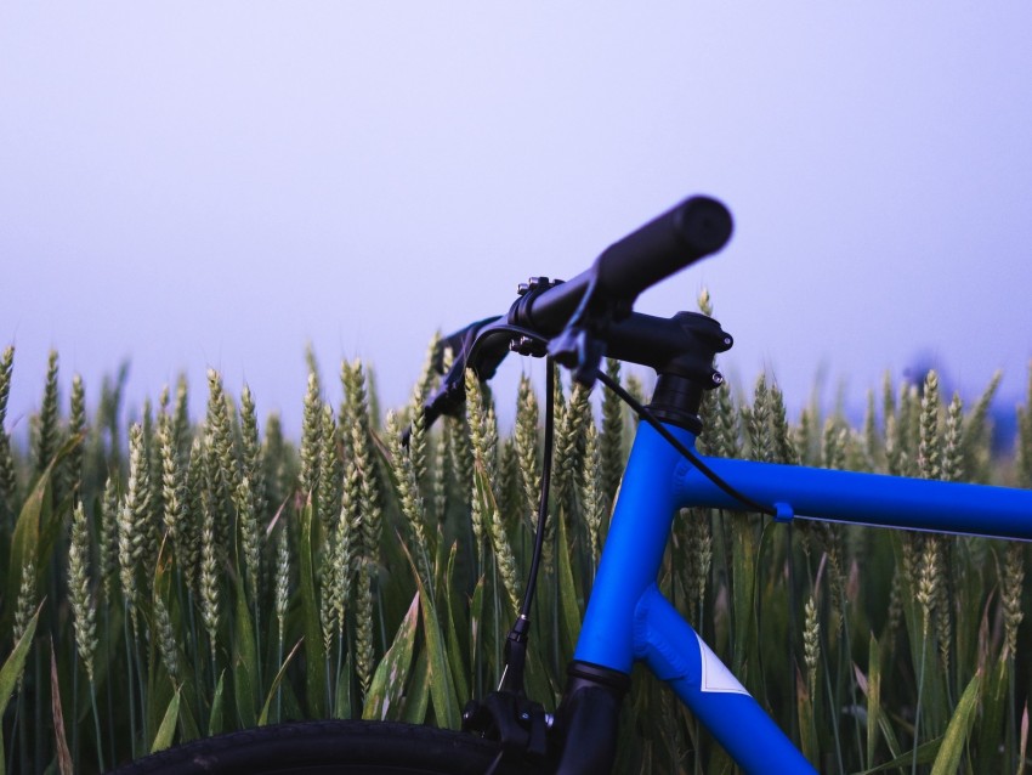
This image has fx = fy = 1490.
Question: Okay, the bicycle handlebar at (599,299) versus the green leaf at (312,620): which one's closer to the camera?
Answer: the bicycle handlebar

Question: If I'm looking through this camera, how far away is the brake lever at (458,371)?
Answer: 44.6 in

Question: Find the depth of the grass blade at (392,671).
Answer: 46.5 in

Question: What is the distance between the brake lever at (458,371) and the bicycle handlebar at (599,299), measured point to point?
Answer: 11.7 in

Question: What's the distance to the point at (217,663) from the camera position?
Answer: 49.6 in

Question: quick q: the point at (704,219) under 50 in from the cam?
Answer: yes

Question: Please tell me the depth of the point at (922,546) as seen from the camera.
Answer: 49.8 in

